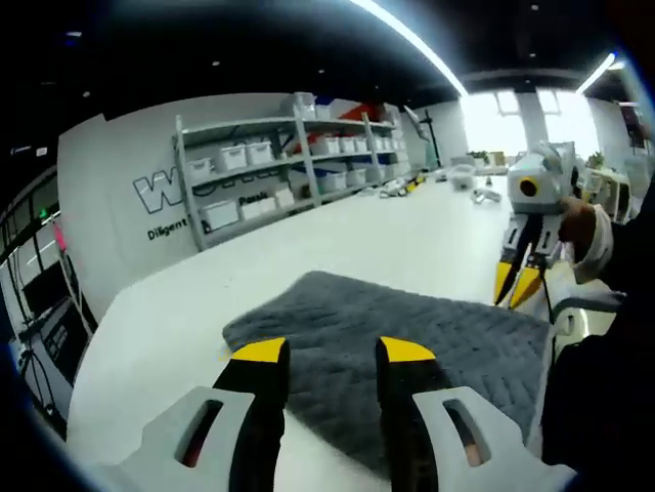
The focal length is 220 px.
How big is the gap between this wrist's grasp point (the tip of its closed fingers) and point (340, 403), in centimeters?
6.9

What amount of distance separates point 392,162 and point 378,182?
141.8 cm

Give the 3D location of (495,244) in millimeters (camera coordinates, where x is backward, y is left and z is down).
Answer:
(-348, -333, -3)

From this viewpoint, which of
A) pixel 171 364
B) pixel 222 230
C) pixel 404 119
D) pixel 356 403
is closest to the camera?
pixel 356 403

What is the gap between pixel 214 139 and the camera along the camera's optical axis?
217.1cm

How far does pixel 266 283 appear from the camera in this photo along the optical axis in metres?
0.437

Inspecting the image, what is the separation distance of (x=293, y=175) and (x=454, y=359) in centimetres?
329.0

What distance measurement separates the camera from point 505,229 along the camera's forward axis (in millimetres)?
400

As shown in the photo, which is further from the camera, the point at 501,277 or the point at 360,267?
the point at 360,267

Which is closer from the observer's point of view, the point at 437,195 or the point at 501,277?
the point at 501,277

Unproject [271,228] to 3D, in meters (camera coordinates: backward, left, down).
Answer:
(-1.094, 0.308, -0.092)

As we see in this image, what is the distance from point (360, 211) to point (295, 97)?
8.139 ft

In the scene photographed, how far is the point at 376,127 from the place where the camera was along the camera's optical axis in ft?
12.618

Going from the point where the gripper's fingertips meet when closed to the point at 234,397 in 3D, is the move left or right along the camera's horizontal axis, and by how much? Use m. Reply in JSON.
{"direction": "left", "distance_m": 0.030}

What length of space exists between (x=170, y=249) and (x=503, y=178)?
10.953 feet

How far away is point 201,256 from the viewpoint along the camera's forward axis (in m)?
0.860

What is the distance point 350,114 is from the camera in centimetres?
397.3

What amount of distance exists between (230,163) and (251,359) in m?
2.282

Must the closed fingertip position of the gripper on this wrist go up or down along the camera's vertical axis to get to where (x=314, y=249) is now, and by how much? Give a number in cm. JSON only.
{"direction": "up", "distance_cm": 4.0}

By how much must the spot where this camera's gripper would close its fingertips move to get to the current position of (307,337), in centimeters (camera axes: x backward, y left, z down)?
(-8.7, 2.2, 4.5)

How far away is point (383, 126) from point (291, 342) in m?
4.516

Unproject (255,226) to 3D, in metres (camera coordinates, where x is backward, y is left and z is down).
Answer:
(-2.715, 0.992, -0.258)

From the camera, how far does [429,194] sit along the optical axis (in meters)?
1.065

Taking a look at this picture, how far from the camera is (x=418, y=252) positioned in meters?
0.416

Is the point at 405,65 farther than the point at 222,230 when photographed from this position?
Yes

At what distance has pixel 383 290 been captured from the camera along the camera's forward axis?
0.258 metres

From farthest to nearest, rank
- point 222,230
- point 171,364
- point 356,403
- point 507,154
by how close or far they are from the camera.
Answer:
point 507,154
point 222,230
point 171,364
point 356,403
